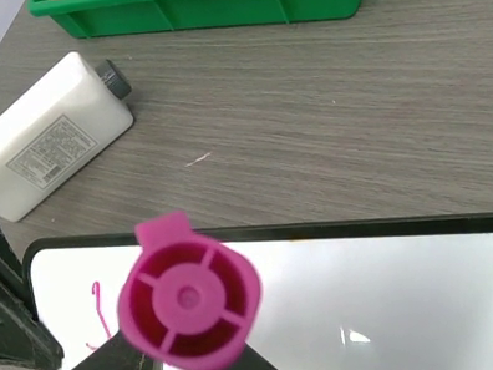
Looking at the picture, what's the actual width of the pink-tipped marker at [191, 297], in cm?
1.8 centimetres

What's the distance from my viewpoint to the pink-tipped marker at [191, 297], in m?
0.066 metres

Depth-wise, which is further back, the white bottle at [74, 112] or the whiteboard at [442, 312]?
The white bottle

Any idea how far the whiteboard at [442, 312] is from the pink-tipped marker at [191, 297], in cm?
10.9 centimetres

